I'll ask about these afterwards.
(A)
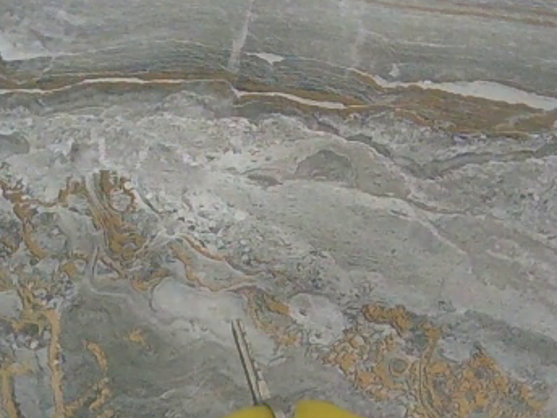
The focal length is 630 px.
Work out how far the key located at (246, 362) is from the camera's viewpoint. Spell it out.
Eighteen centimetres
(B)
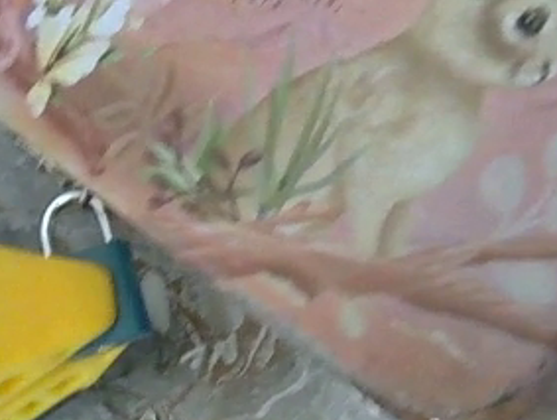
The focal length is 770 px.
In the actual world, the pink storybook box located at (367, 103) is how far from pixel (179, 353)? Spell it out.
Thirteen centimetres
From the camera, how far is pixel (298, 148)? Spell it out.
Fourteen centimetres
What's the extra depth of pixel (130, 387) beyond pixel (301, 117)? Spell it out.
Ten centimetres
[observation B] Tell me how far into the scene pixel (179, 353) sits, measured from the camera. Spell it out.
Twenty-four centimetres
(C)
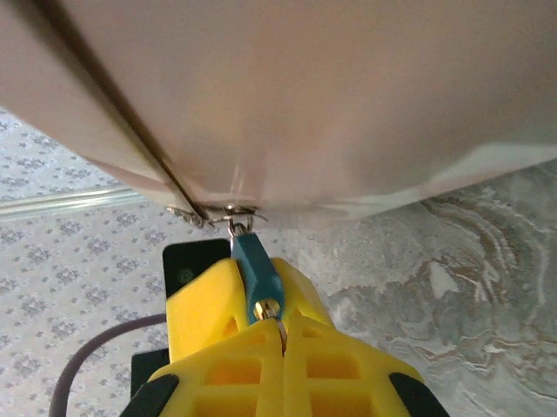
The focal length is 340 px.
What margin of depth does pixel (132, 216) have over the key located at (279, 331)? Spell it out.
Seventy-one centimetres
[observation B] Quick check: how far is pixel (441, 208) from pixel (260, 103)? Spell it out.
Four centimetres
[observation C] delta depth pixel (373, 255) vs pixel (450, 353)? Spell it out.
Eight centimetres
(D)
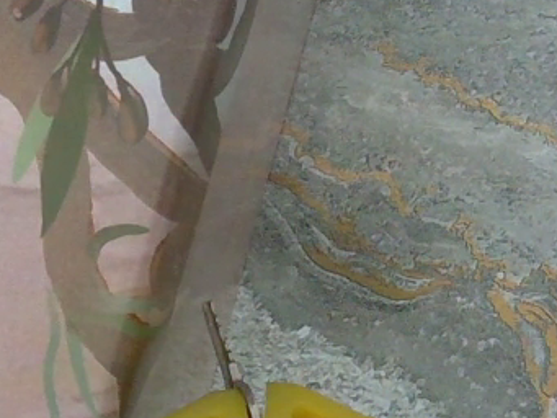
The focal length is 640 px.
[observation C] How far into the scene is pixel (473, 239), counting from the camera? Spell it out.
Fourteen centimetres
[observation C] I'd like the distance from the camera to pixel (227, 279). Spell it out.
Ten centimetres
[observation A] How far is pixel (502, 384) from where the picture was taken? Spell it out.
Eighteen centimetres
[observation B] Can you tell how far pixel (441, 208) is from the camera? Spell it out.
Twelve centimetres
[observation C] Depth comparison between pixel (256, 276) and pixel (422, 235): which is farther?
Pixel (422, 235)
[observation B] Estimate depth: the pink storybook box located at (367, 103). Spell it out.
Thirteen centimetres
